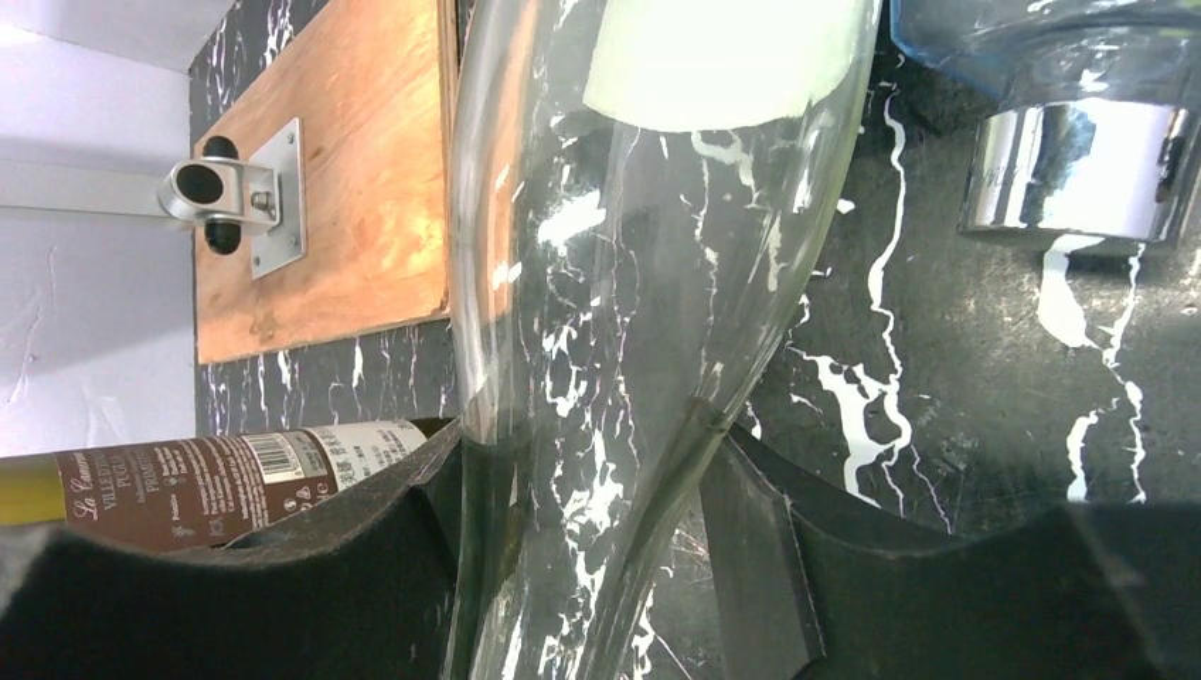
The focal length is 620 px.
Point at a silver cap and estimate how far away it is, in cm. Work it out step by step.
Pixel: (1082, 163)
Edges: (1075, 233), (1085, 100)
Span in pixels = √((1085 - 1075)² + (233 - 100)²) = 133 px
Physical span ≈ 2.2 cm
Depth = focal length · physical span / span in pixels = 620 · 2.2 / 133 = 10.3 cm
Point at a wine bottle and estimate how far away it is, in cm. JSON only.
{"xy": [160, 496], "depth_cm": 19.2}
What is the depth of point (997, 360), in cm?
15.8
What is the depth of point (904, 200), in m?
0.174
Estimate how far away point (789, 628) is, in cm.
8.0
